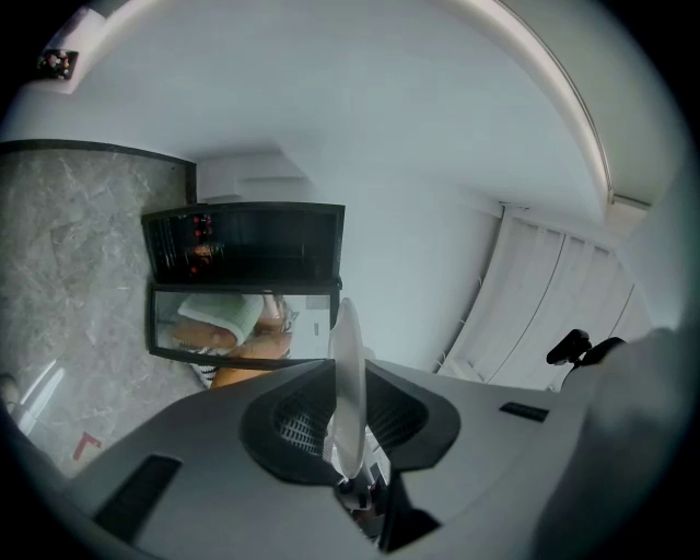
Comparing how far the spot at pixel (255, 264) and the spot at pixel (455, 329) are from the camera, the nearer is the spot at pixel (255, 264).
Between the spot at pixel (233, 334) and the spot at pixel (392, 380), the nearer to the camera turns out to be the spot at pixel (392, 380).
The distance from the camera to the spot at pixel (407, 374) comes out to 8.0 centimeters.
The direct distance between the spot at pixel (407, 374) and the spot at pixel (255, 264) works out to 92.4 centimeters.
